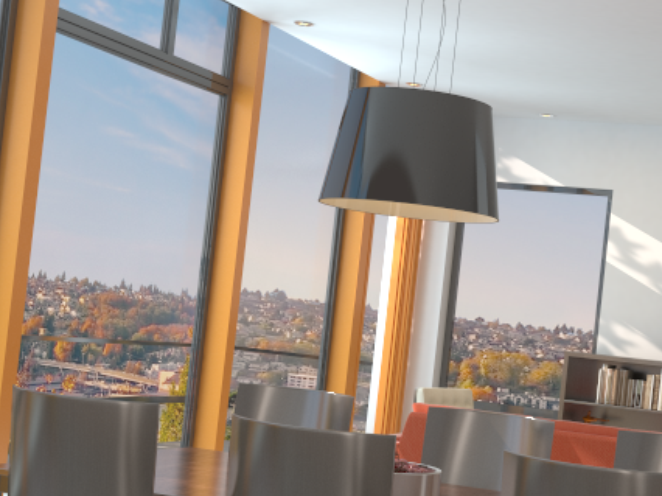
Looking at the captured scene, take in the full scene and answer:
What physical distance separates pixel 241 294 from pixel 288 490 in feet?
20.5

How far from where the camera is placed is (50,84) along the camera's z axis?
7.68 metres

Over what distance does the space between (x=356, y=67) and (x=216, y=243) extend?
210 centimetres

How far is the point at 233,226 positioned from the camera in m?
9.25

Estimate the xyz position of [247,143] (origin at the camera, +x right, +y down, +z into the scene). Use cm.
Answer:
(-54, -68, 926)

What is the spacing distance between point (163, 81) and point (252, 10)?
0.82 meters

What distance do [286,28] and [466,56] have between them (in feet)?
4.12

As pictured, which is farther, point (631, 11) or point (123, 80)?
point (123, 80)

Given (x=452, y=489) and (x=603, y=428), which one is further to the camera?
(x=603, y=428)

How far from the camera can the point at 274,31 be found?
9869 millimetres

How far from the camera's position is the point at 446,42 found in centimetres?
926

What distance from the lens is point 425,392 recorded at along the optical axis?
9.29 metres

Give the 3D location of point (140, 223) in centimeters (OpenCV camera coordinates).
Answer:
(-114, -15, 855)

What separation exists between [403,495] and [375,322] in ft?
24.8

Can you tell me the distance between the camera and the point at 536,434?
479cm

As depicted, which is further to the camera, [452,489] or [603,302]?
[603,302]

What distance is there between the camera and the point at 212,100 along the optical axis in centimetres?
918

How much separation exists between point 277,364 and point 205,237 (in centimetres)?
146

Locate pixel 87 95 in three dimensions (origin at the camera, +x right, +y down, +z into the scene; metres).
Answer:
(-1.34, -0.85, 7.99)

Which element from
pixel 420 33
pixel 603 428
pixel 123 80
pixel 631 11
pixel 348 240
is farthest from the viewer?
pixel 348 240

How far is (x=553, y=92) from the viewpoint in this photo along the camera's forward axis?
1058cm

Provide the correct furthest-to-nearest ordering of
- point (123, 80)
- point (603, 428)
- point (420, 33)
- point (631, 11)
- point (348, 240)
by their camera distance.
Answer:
1. point (348, 240)
2. point (420, 33)
3. point (123, 80)
4. point (631, 11)
5. point (603, 428)

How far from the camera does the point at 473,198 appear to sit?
410cm
